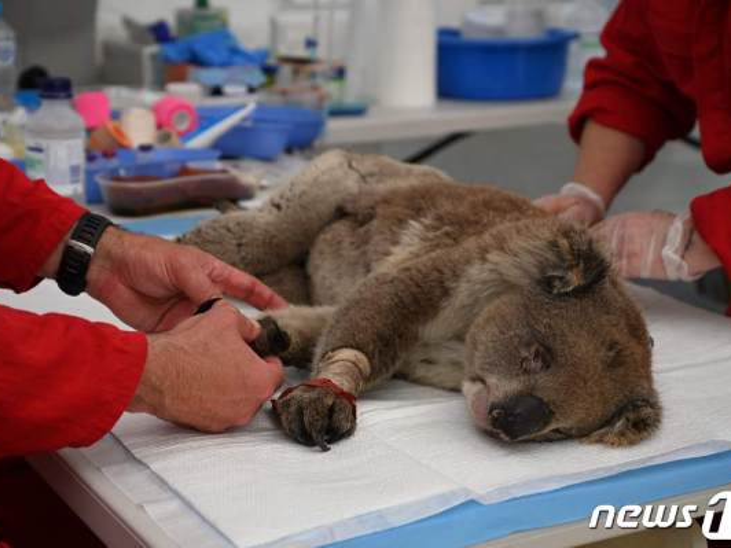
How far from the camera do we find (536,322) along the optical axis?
1430 millimetres

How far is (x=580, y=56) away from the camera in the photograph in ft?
14.4

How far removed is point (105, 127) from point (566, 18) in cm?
277

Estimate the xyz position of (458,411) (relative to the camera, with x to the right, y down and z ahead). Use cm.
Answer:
(15, 22, 145)

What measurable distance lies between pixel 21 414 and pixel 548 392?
0.72m

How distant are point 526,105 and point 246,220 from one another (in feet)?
6.75

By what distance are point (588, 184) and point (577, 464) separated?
124 cm

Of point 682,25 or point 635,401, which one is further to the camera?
point 682,25

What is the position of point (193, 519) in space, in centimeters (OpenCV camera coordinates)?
(-20, 28, 105)

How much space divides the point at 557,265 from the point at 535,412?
9.9 inches

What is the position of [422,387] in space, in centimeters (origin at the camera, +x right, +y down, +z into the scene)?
(10, 20, 159)

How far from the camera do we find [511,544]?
3.62 feet

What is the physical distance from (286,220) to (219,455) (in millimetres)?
875

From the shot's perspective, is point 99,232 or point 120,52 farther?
point 120,52

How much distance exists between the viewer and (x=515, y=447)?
1.31 meters

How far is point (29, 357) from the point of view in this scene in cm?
105

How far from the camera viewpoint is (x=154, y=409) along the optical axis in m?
1.18

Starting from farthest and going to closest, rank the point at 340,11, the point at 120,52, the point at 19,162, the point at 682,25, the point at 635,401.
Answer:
1. the point at 340,11
2. the point at 120,52
3. the point at 19,162
4. the point at 682,25
5. the point at 635,401

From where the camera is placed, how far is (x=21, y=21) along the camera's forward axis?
3566 millimetres

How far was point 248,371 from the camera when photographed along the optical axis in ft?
4.22

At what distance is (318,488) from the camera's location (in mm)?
1123

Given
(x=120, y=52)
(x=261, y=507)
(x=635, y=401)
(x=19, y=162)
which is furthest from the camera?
(x=120, y=52)

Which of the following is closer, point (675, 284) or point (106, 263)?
point (106, 263)
